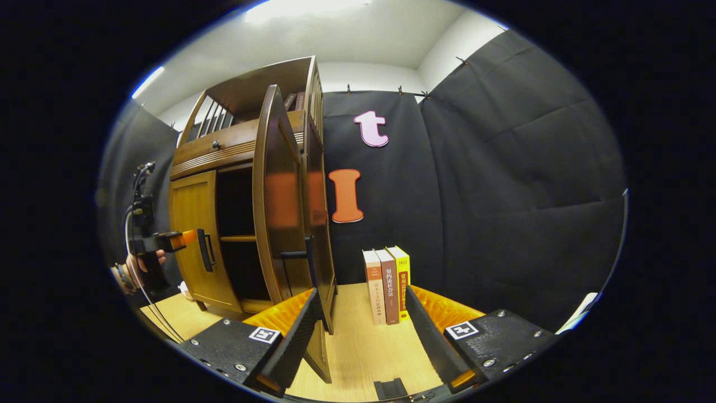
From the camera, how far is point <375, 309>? The camera is 17.7 inches from point <375, 309>.
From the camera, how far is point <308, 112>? The camera is 16.8 inches from point <308, 112>.
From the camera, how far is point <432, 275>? The camera is 34.6 inches from point <432, 275>.
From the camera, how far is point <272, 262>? The camera is 5.5 inches from point <272, 262>.
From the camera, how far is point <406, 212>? The camera is 35.8 inches from point <406, 212>.
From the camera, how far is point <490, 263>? The camera is 22.0 inches from point <490, 263>.
